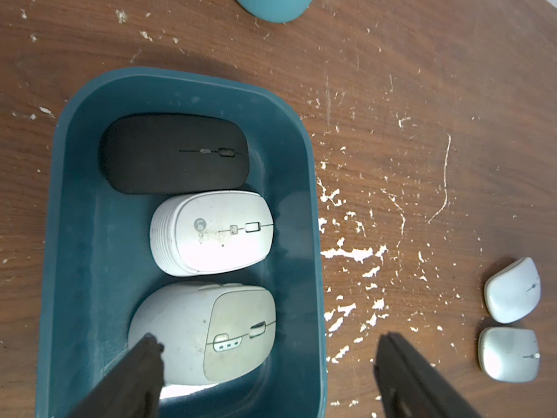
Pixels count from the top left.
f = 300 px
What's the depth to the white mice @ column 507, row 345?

36 cm.

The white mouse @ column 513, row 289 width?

6 cm.

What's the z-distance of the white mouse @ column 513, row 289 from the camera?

38 cm.

